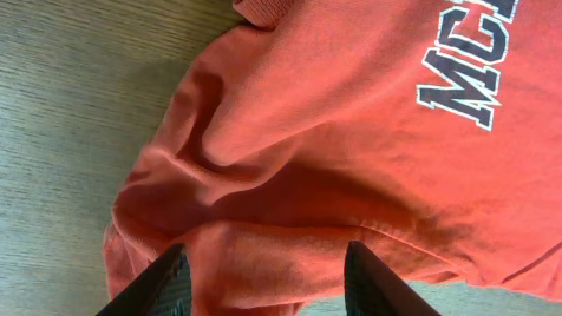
Please say distance from gripper finger tip until the fabric seen at [348, 132]. Measure in centimetres. -> Roughly 9.8 cm.
